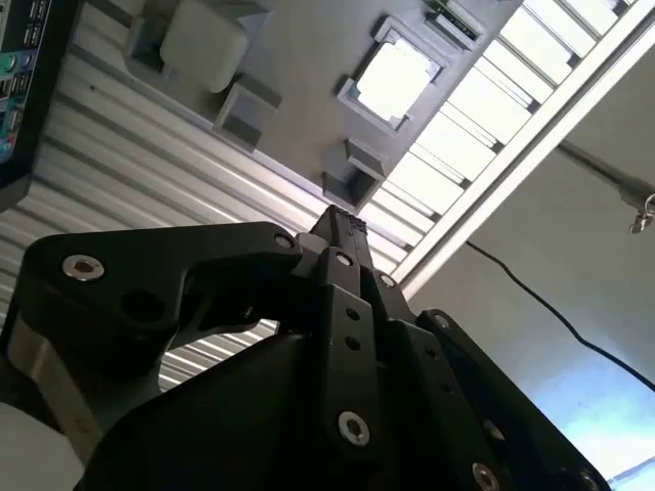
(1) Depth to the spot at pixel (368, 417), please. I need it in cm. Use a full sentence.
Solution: Measured from the camera, the spot at pixel (368, 417) is 6.6 centimeters away.
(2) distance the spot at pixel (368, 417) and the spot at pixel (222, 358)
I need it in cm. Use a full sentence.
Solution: Going straight from the spot at pixel (368, 417) to the spot at pixel (222, 358) covers 43.2 centimeters.
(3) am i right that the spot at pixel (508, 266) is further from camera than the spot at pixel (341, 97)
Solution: Yes
